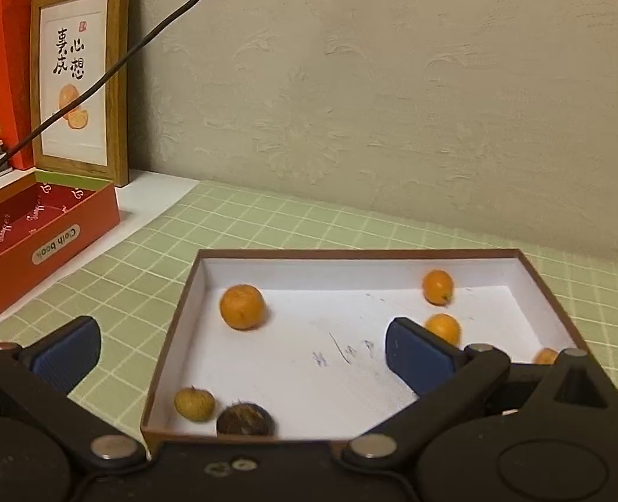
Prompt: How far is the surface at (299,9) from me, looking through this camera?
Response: 506 millimetres

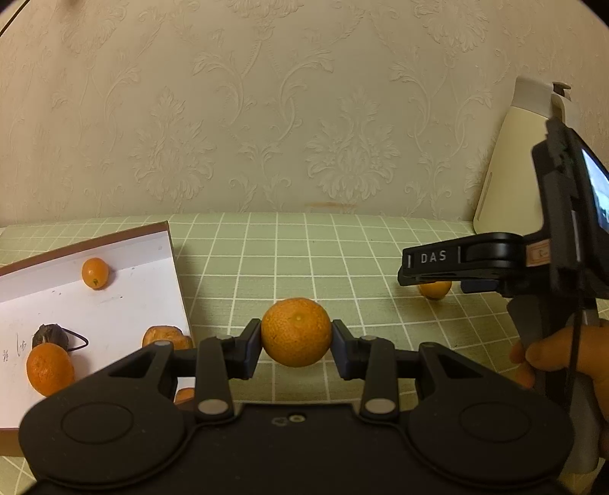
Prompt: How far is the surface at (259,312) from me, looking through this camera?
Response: 242 millimetres

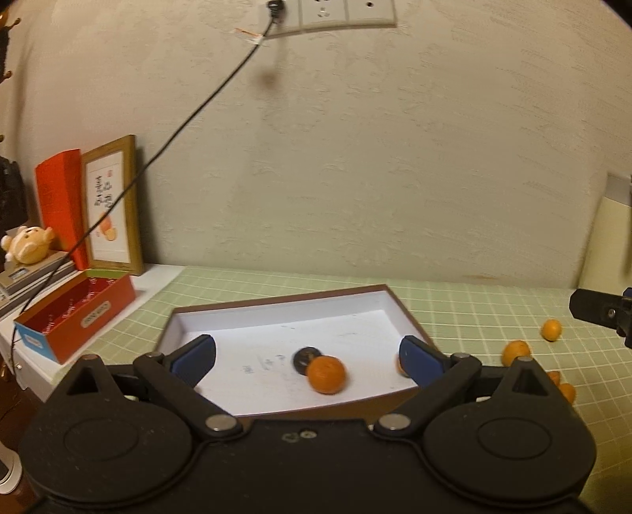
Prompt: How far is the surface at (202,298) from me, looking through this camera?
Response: 516 millimetres

